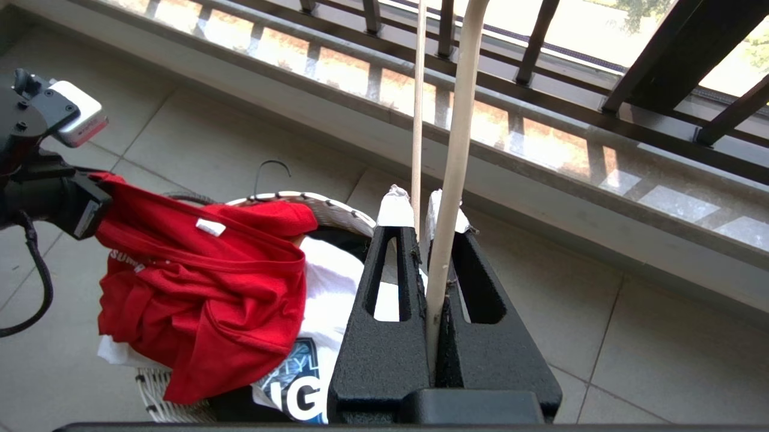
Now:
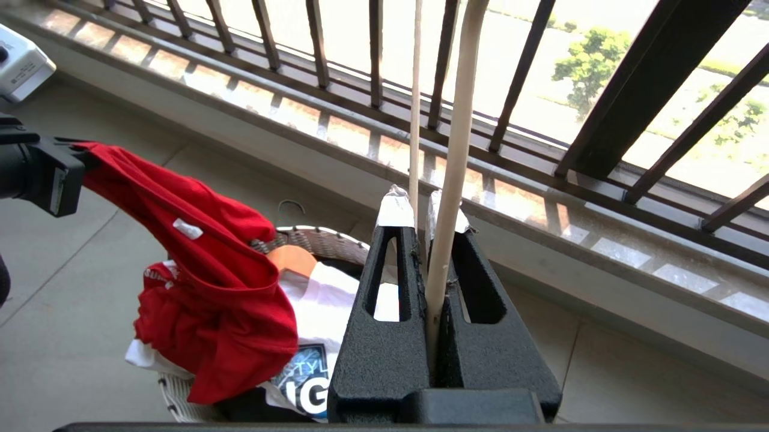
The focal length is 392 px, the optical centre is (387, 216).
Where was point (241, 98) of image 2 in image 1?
[221, 34]
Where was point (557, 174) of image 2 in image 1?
[606, 110]
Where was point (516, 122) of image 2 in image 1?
[554, 41]
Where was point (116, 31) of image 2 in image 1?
out of view
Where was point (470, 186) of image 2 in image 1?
[493, 129]
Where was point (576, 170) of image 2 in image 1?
[631, 103]
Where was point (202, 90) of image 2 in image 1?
[172, 25]
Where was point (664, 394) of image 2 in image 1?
[720, 360]
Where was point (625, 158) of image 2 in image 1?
[703, 83]
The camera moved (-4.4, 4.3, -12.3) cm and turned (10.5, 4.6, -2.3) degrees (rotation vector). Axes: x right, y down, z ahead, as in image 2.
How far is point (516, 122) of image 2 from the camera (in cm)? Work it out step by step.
Match in image 1: (554, 41)
Lens distortion: small
Without the rotation = (554, 41) rotated by (-10.5, -4.6, 2.3) degrees = (514, 131)
Disparity in y = 131 - 122 = 9 px, too small to triangulate
Estimated depth ≈ 75.4 cm
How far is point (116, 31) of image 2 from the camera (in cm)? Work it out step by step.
Match in image 1: out of view, so can't triangulate
Estimated depth ≈ 102.4 cm
